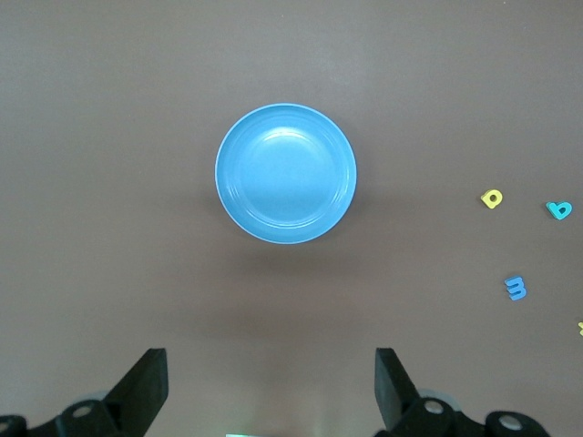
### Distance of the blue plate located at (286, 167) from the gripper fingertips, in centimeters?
Looks like 37.0 centimeters.

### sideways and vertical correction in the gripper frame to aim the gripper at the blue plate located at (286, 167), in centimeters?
You'd move 0.2 centimeters left and 11.0 centimeters up.

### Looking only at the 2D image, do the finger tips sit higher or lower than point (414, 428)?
The finger tips are higher in the 2D image.

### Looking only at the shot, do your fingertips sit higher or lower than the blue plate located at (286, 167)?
In the shot, the fingertips appear lower than the blue plate located at (286, 167).

